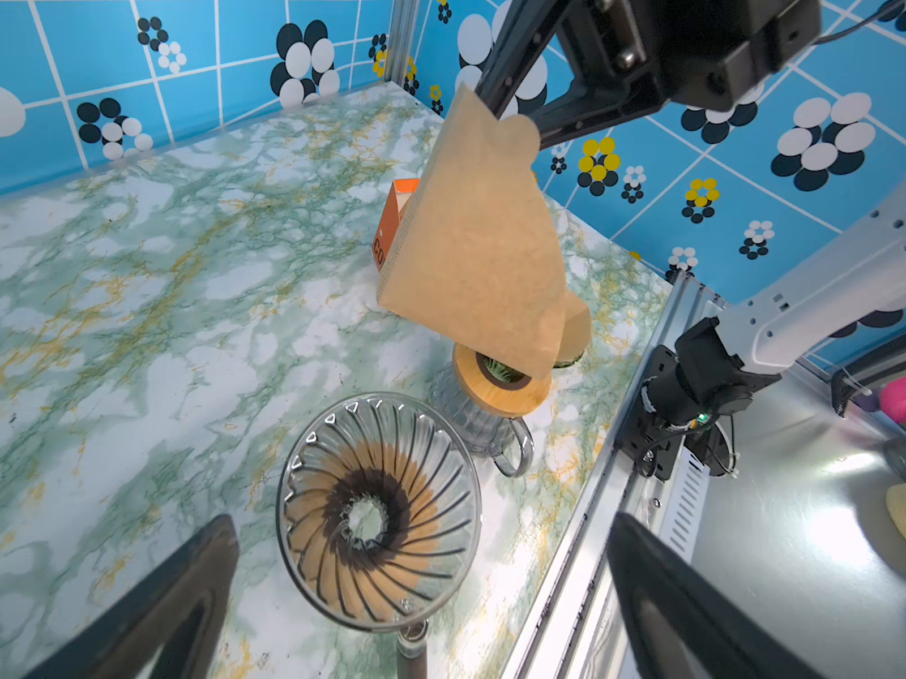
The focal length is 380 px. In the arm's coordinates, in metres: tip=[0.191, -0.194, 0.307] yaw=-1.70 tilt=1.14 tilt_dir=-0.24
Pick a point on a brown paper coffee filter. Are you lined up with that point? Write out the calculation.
Brown paper coffee filter: pixel (482, 246)
Spot straight below the gripper: (348, 591)
Error right in the picture ≈ 0.031 m
Error up in the picture ≈ 0.109 m
Picture right, in the arm's axes = (cos(yaw), sin(yaw)) = (cos(-1.70), sin(-1.70)) = (-0.129, -0.992)
Picture up, in the arm's axes = (-sin(yaw), cos(yaw)) = (0.992, -0.129)
Move = error right × picture right + error up × picture up = 0.031 × (-0.129, -0.992) + 0.109 × (0.992, -0.129) = (0.104, -0.045) m
Target = tip + move = (0.191, -0.194) + (0.104, -0.045) = (0.295, -0.239) m
Distance to move = √(0.104² + (-0.045)²) = 0.113 m
Lined up (within 0.02 m)? 0.113 ≥ 0.02, so no
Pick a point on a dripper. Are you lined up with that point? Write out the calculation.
Dripper: pixel (377, 516)
Spot straight below the gripper: (348, 591)
Error right in the picture ≈ 0.017 m
Error up in the picture ≈ 0.041 m
Picture right, in the arm's axes = (cos(yaw), sin(yaw)) = (cos(-1.70), sin(-1.70)) = (-0.129, -0.992)
Picture up, in the arm's axes = (-sin(yaw), cos(yaw)) = (0.992, -0.129)
Move = error right × picture right + error up × picture up = 0.017 × (-0.129, -0.992) + 0.041 × (0.992, -0.129) = (0.038, -0.022) m
Target = tip + move = (0.191, -0.194) + (0.038, -0.022) = (0.229, -0.216) m
Distance to move = √(0.038² + (-0.022)²) = 0.044 m
Lined up (within 0.02 m)? 0.044 ≥ 0.02, so no
